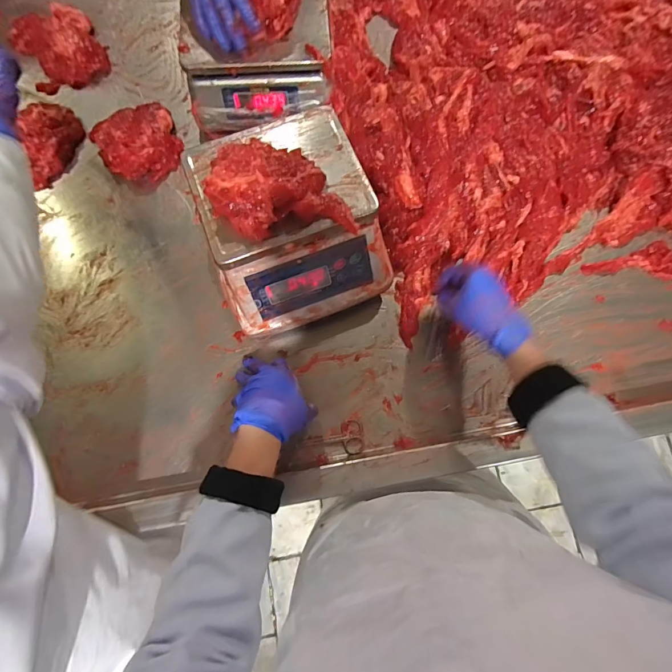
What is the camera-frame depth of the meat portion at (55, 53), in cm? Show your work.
Edge pixels: (50, 3), (96, 83)
Actual size parallel to the image plane: about 16.3 cm
Apparent size = sqrt((96 - 50)^2 + (83 - 3)^2) = 92 px
Focal length: about 390 px
Depth = focal length * actual size / apparent size = 390 * 16.3 / 92 = 69.1 cm
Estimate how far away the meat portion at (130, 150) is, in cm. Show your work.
Edge pixels: (117, 111), (158, 185)
Actual size parallel to the image plane: about 14.3 cm
Apparent size = sqrt((158 - 117)^2 + (185 - 111)^2) = 85 px
Depth = focal length * actual size / apparent size = 390 * 14.3 / 85 = 65.6 cm
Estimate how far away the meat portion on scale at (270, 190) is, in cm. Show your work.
Edge pixels: (210, 207), (349, 207)
Actual size parallel to the image plane: about 16.1 cm
Apparent size = 349 - 210 = 139 px
Depth = focal length * actual size / apparent size = 390 * 16.1 / 139 = 45.2 cm
